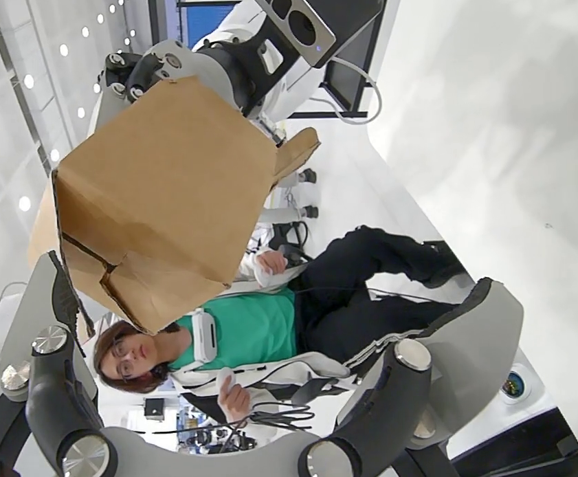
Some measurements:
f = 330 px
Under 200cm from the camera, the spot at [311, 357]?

Yes.

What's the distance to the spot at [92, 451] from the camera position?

5cm.

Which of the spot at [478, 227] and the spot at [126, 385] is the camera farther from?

The spot at [126, 385].

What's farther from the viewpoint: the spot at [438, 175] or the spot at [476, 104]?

The spot at [438, 175].

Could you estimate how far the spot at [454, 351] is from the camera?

8cm.

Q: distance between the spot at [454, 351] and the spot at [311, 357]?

99cm.

